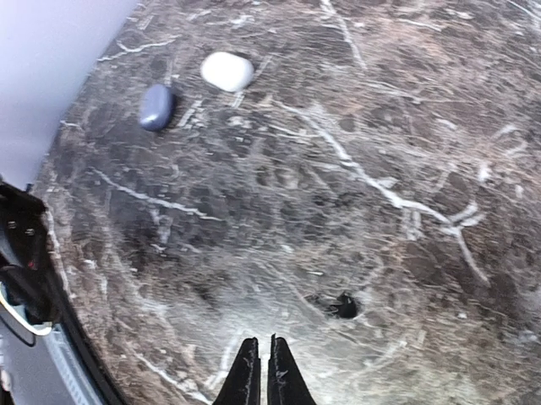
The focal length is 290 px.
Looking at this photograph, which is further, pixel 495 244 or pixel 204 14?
pixel 204 14

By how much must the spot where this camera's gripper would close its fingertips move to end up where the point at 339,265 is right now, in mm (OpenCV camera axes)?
(55, -7, 106)

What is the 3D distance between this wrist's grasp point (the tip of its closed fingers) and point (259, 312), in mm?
128

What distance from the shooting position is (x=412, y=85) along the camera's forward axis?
0.666 ft

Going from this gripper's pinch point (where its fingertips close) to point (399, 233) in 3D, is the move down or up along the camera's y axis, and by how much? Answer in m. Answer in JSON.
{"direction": "up", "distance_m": 0.031}

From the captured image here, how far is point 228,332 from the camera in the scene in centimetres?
22.5

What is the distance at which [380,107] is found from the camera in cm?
21.2

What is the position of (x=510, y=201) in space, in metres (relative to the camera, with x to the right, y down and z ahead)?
(0.173, -0.001, 0.151)

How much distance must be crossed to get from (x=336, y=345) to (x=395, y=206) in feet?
0.353

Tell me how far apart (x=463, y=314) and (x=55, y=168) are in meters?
0.658

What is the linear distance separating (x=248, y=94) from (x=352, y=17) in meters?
0.138

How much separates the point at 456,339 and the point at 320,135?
187 mm

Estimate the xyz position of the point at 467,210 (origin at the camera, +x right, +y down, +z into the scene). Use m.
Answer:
(0.141, 0.005, 0.165)

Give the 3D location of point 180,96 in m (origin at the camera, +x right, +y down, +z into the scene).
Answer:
(-0.101, -0.131, 0.331)

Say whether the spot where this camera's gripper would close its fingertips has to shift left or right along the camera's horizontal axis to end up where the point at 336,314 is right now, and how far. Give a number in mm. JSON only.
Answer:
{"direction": "right", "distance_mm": 52}

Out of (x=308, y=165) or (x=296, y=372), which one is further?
(x=308, y=165)

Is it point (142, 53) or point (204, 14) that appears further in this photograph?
point (142, 53)

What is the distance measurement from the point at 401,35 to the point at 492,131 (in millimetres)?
121

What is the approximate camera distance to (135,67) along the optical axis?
415mm

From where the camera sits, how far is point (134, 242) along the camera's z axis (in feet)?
0.996

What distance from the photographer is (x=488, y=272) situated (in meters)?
0.149

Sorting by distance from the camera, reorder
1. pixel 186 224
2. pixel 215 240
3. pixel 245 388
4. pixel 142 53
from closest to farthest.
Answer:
pixel 245 388, pixel 215 240, pixel 186 224, pixel 142 53

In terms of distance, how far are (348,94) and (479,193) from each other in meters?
0.133

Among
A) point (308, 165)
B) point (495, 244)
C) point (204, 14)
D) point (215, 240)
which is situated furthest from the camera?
point (204, 14)

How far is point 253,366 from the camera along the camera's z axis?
74 mm

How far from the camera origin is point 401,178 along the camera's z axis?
0.193 meters

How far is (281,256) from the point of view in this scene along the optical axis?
0.221 m
